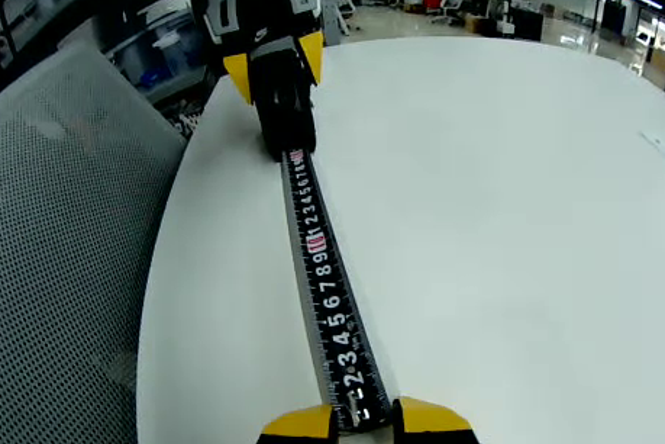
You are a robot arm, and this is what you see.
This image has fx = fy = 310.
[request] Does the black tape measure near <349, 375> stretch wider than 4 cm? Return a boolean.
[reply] False
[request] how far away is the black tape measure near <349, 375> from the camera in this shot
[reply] 12.2 cm
